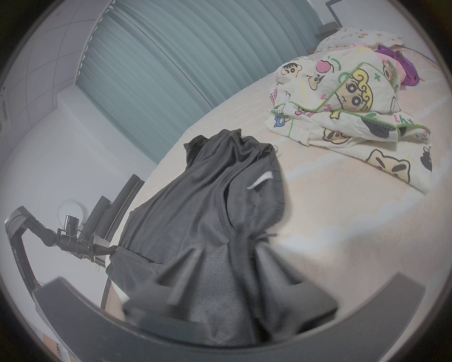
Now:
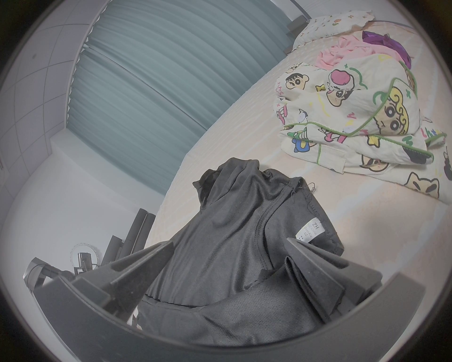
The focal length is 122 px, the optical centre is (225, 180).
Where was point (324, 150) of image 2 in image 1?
[295, 124]
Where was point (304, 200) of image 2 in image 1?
[268, 163]
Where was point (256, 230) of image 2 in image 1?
[222, 181]
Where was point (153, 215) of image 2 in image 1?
[143, 182]
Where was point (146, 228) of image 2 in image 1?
[135, 193]
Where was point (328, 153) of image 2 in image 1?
[298, 127]
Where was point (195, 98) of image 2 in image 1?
[208, 75]
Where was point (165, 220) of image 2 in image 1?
[153, 182]
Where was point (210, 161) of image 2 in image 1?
[206, 132]
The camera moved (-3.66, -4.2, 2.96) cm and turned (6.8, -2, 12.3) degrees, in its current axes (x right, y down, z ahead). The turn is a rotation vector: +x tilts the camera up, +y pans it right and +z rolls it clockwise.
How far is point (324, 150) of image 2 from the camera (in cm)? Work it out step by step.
Same point in image 1: (295, 124)
Lens distortion: too large to triangulate
Depth by eye ≈ 12.4 cm
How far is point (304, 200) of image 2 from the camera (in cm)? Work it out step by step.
Same point in image 1: (268, 163)
Lens distortion: too large to triangulate
Depth by eye ≈ 13.3 cm
